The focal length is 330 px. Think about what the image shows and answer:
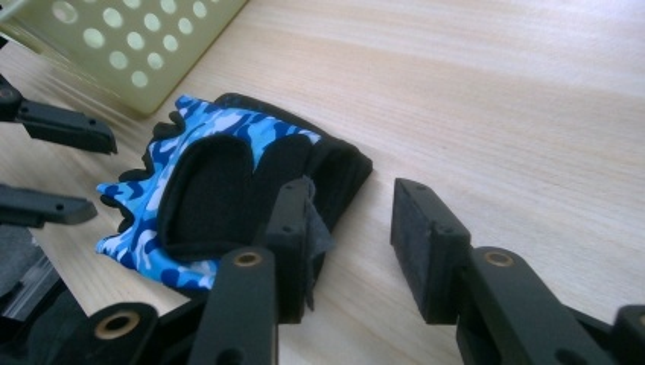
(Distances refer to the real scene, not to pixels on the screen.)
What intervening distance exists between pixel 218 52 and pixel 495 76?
0.173 m

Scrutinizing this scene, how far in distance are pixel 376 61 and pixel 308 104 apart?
0.042 m

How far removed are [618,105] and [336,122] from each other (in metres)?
0.109

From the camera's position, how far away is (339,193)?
0.380 ft

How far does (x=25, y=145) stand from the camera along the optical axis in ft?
0.866

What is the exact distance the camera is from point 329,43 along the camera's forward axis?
0.190 metres

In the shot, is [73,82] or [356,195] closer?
[356,195]

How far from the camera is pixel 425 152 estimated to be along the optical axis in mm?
138

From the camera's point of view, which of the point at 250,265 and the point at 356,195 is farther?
the point at 356,195

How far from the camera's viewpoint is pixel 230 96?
0.569 feet

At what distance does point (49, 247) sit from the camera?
19.6cm

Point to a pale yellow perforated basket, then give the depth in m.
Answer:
(154, 46), 0.200 m

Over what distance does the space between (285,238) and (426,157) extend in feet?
0.285

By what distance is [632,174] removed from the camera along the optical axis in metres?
0.109

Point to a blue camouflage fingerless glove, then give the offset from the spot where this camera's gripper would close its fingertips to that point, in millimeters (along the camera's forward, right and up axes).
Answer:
(206, 183), offset (19, -55, 6)

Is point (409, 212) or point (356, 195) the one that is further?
point (356, 195)

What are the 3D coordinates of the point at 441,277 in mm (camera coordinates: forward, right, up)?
(73, 26, -21)

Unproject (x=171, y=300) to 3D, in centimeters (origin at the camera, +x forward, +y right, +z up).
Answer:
(14.4, -6.6, -5.2)

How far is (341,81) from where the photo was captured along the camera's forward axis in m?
0.173
